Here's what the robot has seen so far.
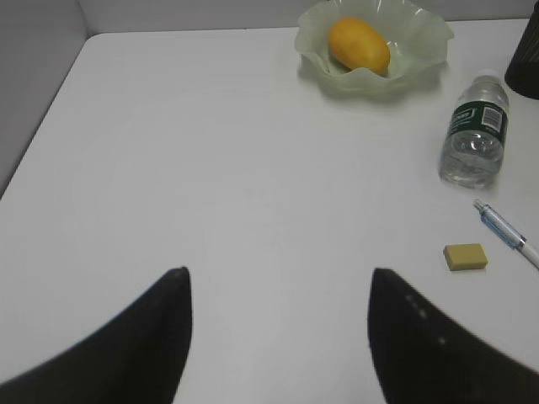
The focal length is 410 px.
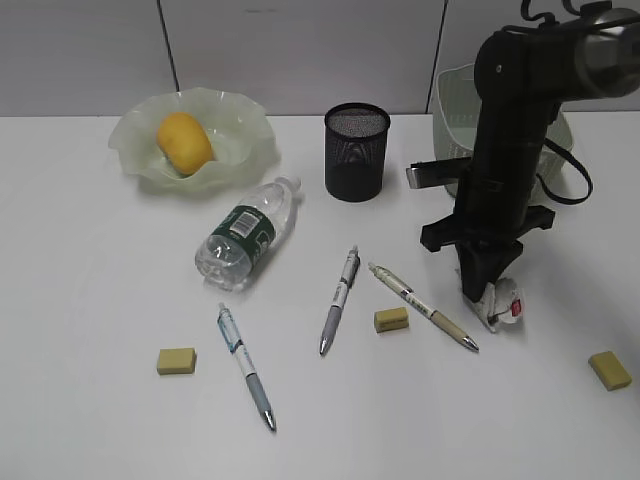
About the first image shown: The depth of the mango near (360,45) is 0.556 m.
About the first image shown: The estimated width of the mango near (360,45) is 0.061 m.
